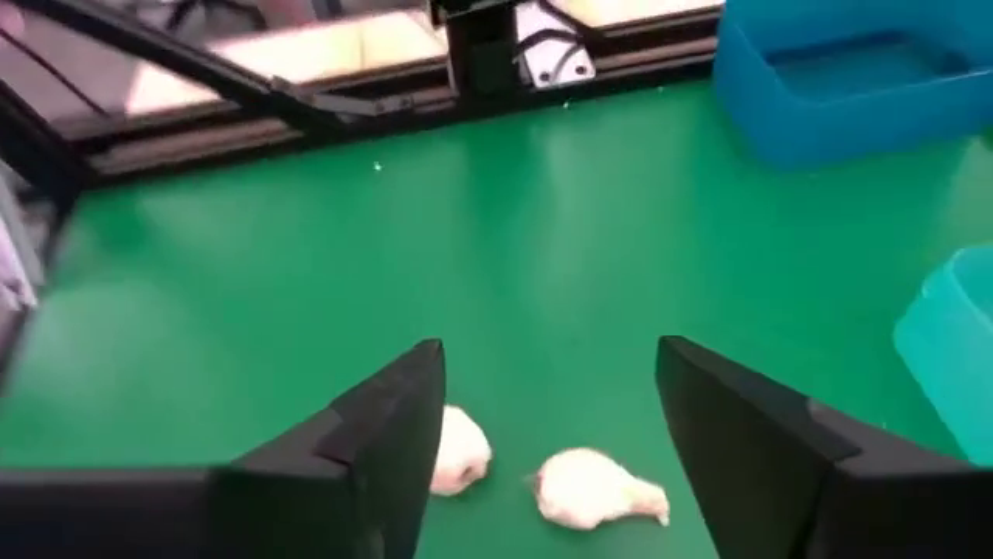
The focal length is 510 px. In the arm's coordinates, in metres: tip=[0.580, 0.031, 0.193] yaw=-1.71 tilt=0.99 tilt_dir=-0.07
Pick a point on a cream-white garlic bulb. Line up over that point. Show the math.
Cream-white garlic bulb: pixel (587, 491)
Going straight down, the gripper lands at: (554, 522)
Gap right in the picture ≈ 0.017 m
Gap up in the picture ≈ 0.011 m
Picture right, in the arm's axes = (cos(yaw), sin(yaw)) = (cos(-1.71), sin(-1.71)) = (-0.139, -0.990)
Picture up, in the arm's axes = (-sin(yaw), cos(yaw)) = (0.990, -0.139)
Move = gap right * picture right + gap up * picture up = 0.017 * (-0.139, -0.990) + 0.011 * (0.990, -0.139) = (0.009, -0.018) m
Goal = tip + move = (0.580, 0.031) + (0.009, -0.018) = (0.589, 0.013) m
Length of the move = sqrt(0.009^2 + (-0.018)^2) = 0.02012 m
Lined up before moving (within 0.02 m)? 0.02012 >= 0.02, so no
